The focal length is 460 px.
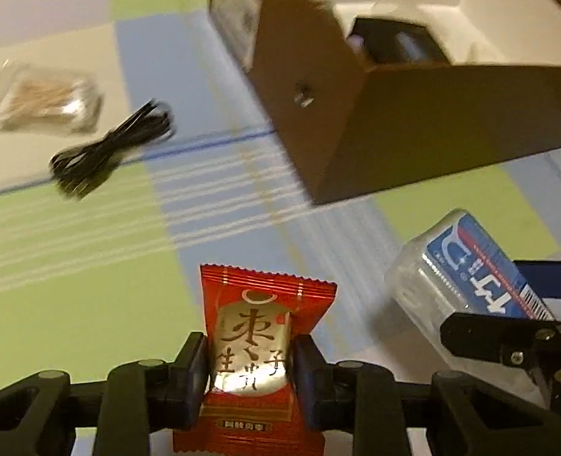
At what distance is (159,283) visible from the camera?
262 mm

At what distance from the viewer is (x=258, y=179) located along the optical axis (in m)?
0.318

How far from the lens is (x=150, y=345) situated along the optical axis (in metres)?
0.240

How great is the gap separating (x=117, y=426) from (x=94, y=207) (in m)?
0.233

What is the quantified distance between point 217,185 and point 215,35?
0.581ft

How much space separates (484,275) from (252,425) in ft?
0.392

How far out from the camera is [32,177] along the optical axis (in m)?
0.282

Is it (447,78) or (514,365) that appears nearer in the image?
(514,365)

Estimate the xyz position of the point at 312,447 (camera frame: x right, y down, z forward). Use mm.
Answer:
(11, 72, 139)

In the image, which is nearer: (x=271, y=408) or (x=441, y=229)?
(x=271, y=408)

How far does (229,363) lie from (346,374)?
49 millimetres

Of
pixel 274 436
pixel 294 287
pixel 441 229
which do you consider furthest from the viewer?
pixel 441 229

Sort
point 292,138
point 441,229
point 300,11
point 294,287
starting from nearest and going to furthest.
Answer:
point 294,287 < point 441,229 < point 300,11 < point 292,138

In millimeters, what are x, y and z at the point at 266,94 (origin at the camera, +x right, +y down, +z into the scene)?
(-10, -101, 337)

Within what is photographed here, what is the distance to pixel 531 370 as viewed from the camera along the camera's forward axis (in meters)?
0.139

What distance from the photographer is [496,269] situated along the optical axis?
7.62 inches

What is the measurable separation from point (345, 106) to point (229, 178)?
0.106m

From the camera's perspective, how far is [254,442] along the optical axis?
138 millimetres

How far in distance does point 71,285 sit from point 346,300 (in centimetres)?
16.7

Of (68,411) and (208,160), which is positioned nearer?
(68,411)

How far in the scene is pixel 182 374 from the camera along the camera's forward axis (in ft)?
0.358

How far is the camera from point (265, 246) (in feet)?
0.950

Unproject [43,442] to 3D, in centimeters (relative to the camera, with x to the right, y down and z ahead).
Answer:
(-4.1, 3.8, 6.7)
